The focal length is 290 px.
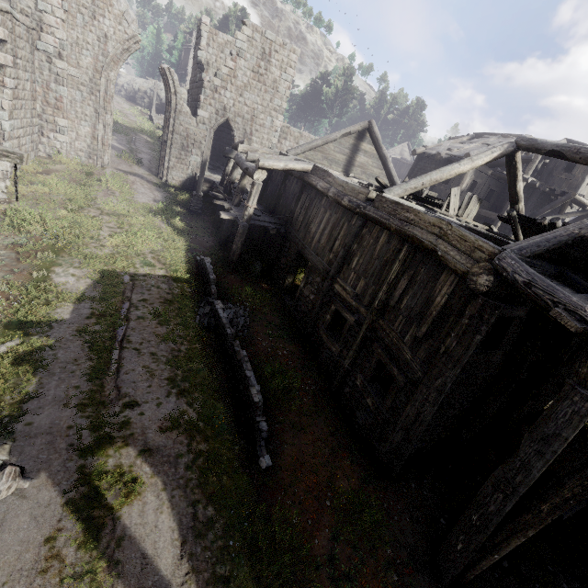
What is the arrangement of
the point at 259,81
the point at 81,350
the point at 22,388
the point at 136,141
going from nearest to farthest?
the point at 22,388 < the point at 81,350 < the point at 259,81 < the point at 136,141

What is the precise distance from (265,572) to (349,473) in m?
3.19

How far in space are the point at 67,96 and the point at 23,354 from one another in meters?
17.3

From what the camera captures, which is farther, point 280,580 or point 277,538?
point 277,538

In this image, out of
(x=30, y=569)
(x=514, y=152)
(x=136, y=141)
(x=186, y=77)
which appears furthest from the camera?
(x=186, y=77)

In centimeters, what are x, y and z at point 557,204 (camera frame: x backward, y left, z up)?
(-2019, -1807, 615)

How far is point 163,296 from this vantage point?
10.4 m

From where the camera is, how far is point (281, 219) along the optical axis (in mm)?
14805

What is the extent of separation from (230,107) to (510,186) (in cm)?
1814

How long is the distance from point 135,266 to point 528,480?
1261 centimetres

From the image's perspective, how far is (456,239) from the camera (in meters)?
6.59

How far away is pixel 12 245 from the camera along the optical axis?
9.98 metres

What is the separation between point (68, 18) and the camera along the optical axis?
15391 millimetres

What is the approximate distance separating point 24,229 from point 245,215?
26.7 ft

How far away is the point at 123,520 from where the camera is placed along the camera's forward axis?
4918 millimetres

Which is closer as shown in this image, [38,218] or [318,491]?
[318,491]

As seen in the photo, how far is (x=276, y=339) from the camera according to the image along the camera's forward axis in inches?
420

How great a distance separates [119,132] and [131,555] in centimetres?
3272

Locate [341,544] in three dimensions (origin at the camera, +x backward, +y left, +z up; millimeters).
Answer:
(-5867, -944, -4996)

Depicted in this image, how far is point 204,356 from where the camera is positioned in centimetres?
888

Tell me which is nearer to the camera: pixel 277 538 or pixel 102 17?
pixel 277 538

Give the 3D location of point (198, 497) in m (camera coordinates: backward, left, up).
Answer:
(-5.55, 1.80, -3.84)

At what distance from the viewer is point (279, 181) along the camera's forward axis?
15.7m
